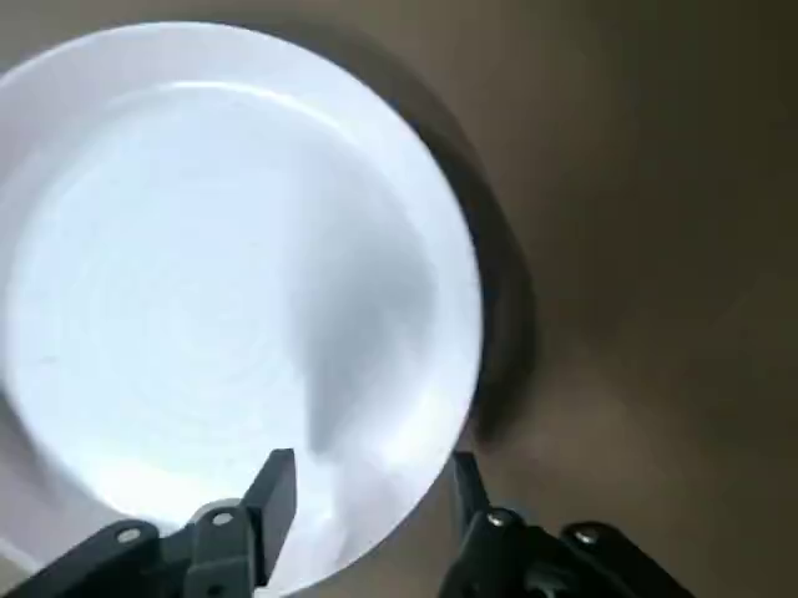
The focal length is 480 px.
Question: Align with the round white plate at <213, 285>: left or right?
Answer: Left.

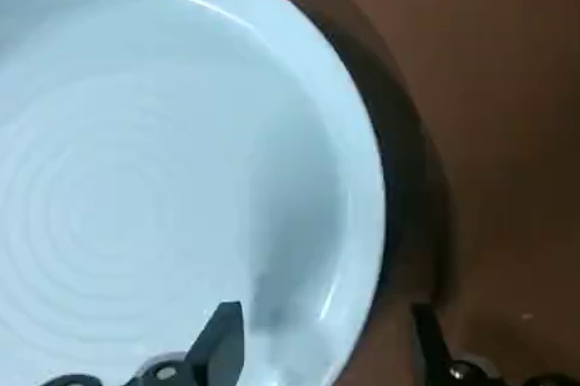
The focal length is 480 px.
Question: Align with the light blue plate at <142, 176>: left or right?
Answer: Left.

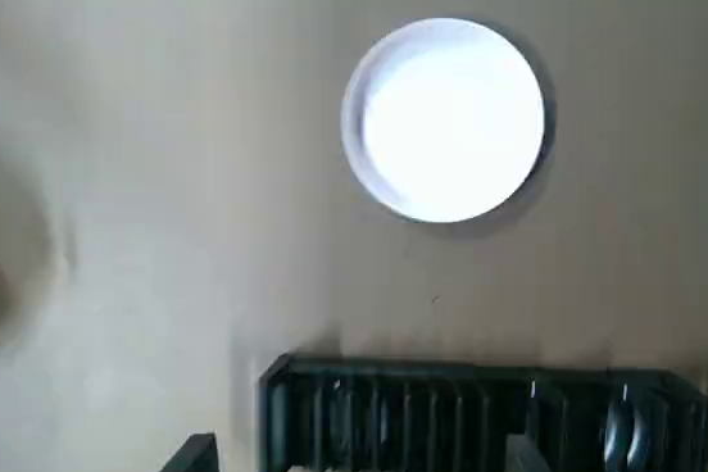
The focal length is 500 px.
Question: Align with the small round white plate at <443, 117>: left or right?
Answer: Right.

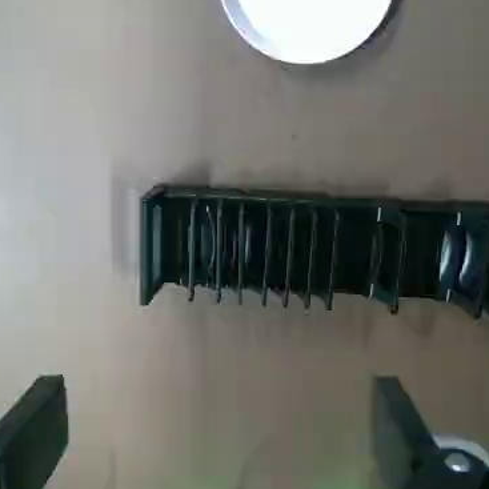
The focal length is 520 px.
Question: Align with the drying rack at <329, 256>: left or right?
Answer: Right.

